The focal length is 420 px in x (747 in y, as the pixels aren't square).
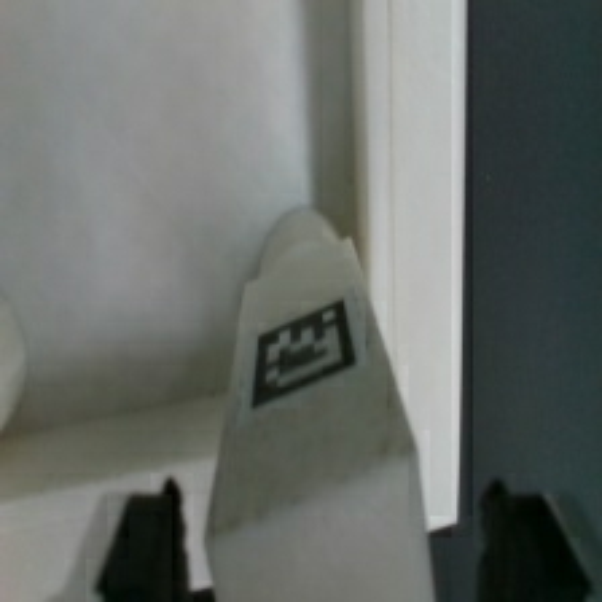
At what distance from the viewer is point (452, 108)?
11.8 centimetres

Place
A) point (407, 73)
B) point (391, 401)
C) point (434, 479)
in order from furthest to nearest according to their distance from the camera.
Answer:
point (434, 479)
point (407, 73)
point (391, 401)

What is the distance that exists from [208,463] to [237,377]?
0.164 feet

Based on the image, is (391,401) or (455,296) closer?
(391,401)

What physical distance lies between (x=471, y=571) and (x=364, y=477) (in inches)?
5.73

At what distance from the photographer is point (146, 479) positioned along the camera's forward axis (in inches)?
5.27

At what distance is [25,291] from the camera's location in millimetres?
147

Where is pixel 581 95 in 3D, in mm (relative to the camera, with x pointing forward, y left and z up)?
(150, -98, 40)

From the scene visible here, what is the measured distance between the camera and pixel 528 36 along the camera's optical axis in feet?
0.476

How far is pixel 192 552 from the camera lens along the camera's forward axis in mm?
138

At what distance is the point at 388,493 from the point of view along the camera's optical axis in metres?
0.063

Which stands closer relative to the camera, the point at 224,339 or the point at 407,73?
the point at 407,73

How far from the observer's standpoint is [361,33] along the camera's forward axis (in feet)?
0.383

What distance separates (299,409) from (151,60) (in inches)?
3.65

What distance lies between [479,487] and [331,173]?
98 mm

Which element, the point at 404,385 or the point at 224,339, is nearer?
the point at 404,385

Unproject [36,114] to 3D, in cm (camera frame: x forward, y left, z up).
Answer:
(13.7, 8.6, 3.3)

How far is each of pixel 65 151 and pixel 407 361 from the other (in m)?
0.117

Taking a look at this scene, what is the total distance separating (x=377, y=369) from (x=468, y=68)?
0.094 metres

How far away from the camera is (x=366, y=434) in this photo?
0.069 metres

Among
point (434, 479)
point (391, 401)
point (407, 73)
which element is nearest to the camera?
point (391, 401)

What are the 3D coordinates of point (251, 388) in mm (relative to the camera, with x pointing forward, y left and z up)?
(88, 11, -11)

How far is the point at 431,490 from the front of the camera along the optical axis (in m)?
0.141
